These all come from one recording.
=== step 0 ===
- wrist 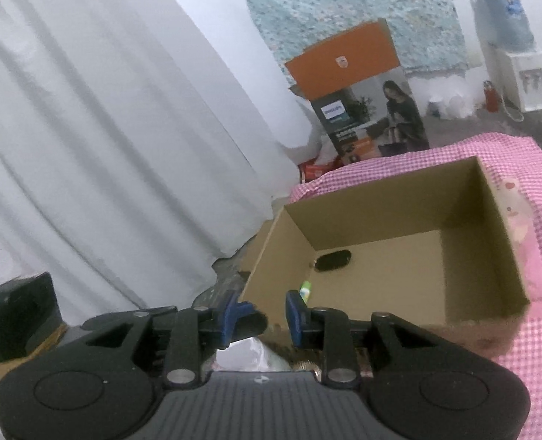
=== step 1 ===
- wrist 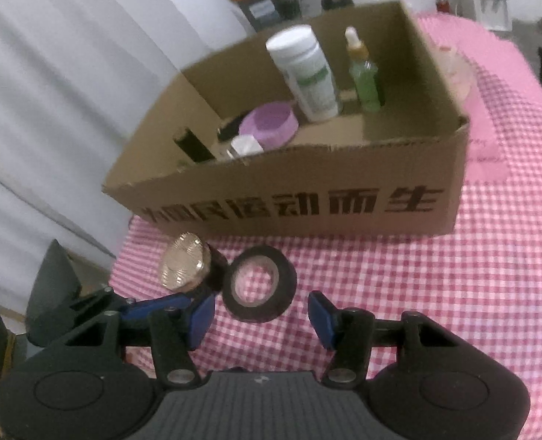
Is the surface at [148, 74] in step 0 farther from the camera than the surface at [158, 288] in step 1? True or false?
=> true
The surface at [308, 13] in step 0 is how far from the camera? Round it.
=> around 1.31m
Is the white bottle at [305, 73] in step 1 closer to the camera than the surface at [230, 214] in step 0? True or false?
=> true
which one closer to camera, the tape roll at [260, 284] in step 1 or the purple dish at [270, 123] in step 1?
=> the tape roll
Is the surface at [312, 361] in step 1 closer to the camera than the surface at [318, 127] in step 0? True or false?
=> true
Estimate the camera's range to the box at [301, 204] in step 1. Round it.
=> around 0.19m
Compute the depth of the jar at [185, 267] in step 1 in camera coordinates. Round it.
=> around 0.23m
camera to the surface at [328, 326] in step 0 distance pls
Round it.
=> around 0.08m
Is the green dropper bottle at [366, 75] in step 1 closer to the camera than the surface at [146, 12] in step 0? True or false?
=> true
